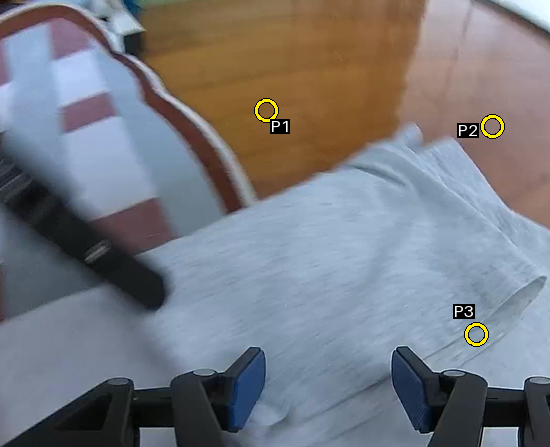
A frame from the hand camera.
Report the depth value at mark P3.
Around 0.17 m
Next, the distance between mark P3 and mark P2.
Around 0.31 m
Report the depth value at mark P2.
Around 0.39 m
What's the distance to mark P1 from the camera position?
Around 0.38 m
